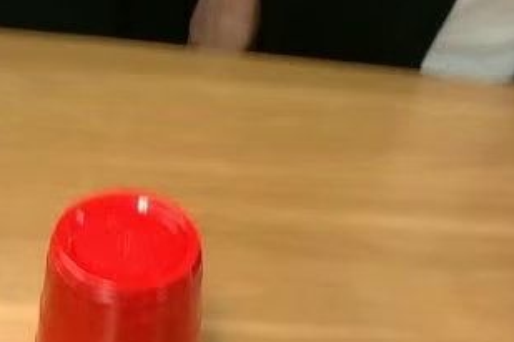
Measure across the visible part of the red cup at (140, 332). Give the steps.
Real span ≈ 7.1 cm
Opposite edges: (37, 332), (198, 332)
Apparent span = 198 - 37 = 161 px
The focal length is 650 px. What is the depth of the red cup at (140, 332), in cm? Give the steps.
Distance = focal length * real span / apparent span = 650 * 7.1 / 161 = 28.7 cm
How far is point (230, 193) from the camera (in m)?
0.481
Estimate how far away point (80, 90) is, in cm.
56.2
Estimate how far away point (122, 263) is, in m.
0.262
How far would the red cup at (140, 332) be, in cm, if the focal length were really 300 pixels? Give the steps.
Distance = focal length * real span / apparent span = 300 * 7.1 / 161 = 13.2 cm
